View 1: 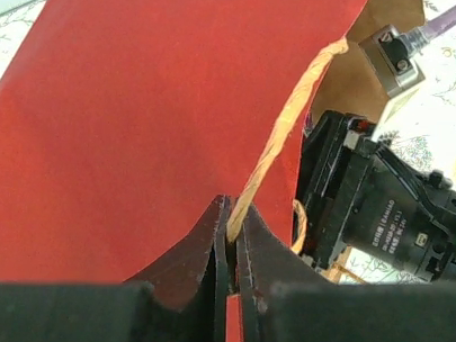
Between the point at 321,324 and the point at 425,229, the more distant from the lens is the point at 425,229.
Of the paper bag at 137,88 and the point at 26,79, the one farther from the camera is the point at 26,79.
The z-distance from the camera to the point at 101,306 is 0.034 metres.
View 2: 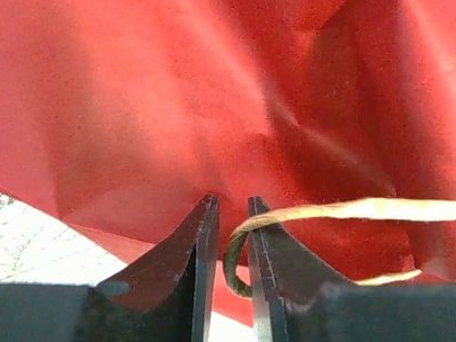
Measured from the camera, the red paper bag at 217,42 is 0.154 metres away.
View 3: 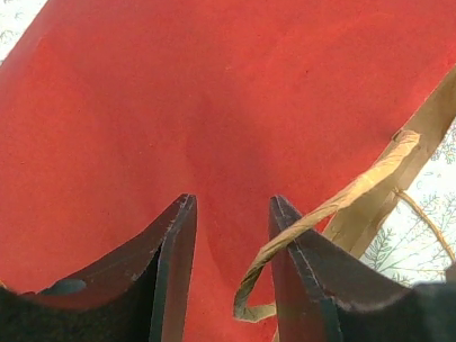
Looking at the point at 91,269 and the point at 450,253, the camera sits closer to the point at 91,269.
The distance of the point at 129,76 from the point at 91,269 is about 0.186 metres.
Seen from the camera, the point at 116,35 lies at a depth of 0.263 metres.
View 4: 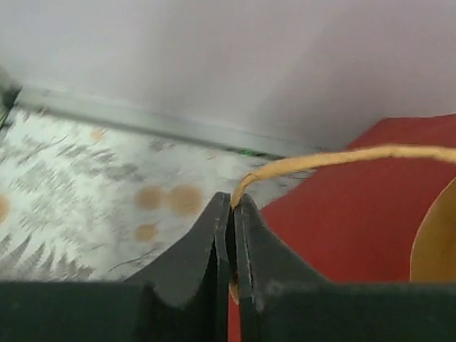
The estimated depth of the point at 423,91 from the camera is 0.366 metres.
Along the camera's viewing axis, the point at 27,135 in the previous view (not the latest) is 0.271 metres out.
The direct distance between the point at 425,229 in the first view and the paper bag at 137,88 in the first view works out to 0.173 metres.
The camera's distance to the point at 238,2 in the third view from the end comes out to 0.150 metres.
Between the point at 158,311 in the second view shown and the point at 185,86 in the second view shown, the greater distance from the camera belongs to the point at 185,86 in the second view shown.
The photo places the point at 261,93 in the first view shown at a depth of 0.211 metres.
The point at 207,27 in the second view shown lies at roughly 0.154 metres from the camera.
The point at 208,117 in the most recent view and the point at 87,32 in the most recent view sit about 0.170 metres from each other.
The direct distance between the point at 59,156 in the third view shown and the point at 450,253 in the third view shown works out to 0.309 metres.
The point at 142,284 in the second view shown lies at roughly 0.077 metres from the camera.
